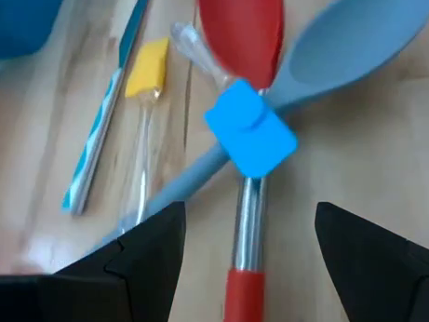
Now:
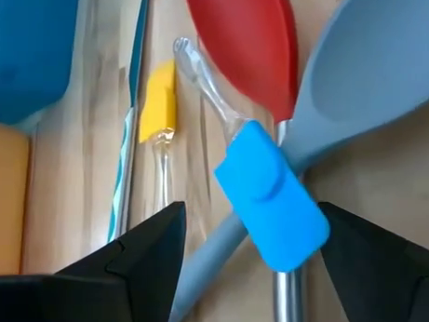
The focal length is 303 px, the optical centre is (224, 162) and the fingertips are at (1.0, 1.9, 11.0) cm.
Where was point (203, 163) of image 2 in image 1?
[183, 121]
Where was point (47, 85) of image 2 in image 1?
[26, 35]
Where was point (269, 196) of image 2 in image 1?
[251, 129]
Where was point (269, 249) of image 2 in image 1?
[246, 162]
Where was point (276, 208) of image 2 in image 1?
[257, 136]
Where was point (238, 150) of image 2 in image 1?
[228, 98]
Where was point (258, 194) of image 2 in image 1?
[242, 128]
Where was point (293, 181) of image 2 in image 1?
[273, 117]
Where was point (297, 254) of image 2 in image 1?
[268, 163]
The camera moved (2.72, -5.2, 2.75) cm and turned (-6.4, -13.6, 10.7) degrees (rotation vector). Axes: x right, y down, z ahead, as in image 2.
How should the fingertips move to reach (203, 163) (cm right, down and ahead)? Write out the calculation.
Same point in image 1: (183, 121)
Lens distortion: small
Without the rotation = (183, 121) rotated by (6.4, 13.6, -10.7) degrees = (245, 88)
Parallax in y = 88 − 163 = -75 px
Pixels from centre = 88 − 162 = -74 px
Depth = (focal length × move down − pixels from centre × move ahead) ÷ parallax = (303 × (-5.2) − (-74) × 2.75) ÷ (-75) = (-1575.6 − (-203.5)) ÷ (-75) = -1372.1 ÷ (-75) = 18.3 cm
Right of the camera = (x − centre x) × depth ÷ focal length = (203 − 224) × 18.3 ÷ 303 = -1.3 cm
Down from the camera = (y − centre y) × depth ÷ focal length = (163 − 162) × 18.3 ÷ 303 = 0.1 cm
From the fingertips = (right, down, depth) − fingertips = (-1.3, 0.1, 18.3) − (1.0, 1.9, 11.0) = (-2.3, -1.8, 7.3) cm
Would closing now pinch that exact spot? no
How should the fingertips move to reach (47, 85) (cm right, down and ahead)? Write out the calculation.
Same point in image 1: (26, 35)
Lens distortion: small
Without the rotation = (26, 35) rotated by (6.4, 13.6, -10.7) degrees = (89, 42)
Parallax in y = 42 − 85 = -43 px
Pixels from centre = 42 − 162 = -120 px
Depth = (focal length × move down − pixels from centre × move ahead) ÷ parallax = (303 × (-5.2) − (-120) × 2.75) ÷ (-43) = (-1575.6 − (-330)) ÷ (-43) = -1245.6 ÷ (-43) = 29.0 cm
Right of the camera = (x − centre x) × depth ÷ focal length = (47 − 224) × 29.0 ÷ 303 = -16.9 cm
Down from the camera = (y − centre y) × depth ÷ focal length = (85 − 162) × 29.0 ÷ 303 = -7.4 cm
From the fingertips = (right, down, depth) − fingertips = (-16.9, -7.4, 29.0) − (1.0, 1.9, 11.0) = (-17.9, -9.3, 18.0) cm
Would closing now pinch that exact spot? no
